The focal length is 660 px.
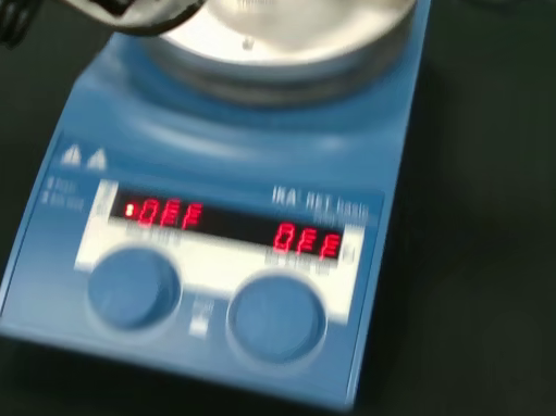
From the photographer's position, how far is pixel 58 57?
407 mm

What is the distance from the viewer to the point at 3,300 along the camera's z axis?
280 millimetres

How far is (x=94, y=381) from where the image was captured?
0.29m

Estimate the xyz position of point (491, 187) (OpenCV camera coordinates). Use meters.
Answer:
(0.114, -0.011, 0.357)

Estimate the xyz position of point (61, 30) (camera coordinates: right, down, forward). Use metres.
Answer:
(-0.136, -0.111, 0.421)

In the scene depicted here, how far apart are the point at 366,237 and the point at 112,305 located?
10.8 cm

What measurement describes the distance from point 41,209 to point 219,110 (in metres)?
0.09

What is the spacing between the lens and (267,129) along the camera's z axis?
30.7 cm

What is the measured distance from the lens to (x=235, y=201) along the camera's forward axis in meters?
0.29

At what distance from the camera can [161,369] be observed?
0.882 feet

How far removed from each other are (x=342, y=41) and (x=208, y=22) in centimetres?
6.1

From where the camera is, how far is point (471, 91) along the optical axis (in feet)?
1.30

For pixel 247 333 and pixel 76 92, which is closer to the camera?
pixel 247 333

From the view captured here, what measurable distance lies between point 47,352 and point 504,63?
0.31 m

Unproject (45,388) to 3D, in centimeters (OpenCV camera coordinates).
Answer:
(-10.0, 7.8, 28.8)

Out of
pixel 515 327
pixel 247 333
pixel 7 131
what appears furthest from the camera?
pixel 7 131

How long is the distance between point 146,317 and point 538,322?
180 mm

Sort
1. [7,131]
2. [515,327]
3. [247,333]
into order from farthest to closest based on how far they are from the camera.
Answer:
[7,131] > [515,327] > [247,333]

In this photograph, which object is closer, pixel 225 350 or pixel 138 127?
pixel 225 350

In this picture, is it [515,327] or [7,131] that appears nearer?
[515,327]

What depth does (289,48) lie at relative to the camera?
294 millimetres

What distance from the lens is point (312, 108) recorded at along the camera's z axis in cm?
31.1

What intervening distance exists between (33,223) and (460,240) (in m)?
0.20
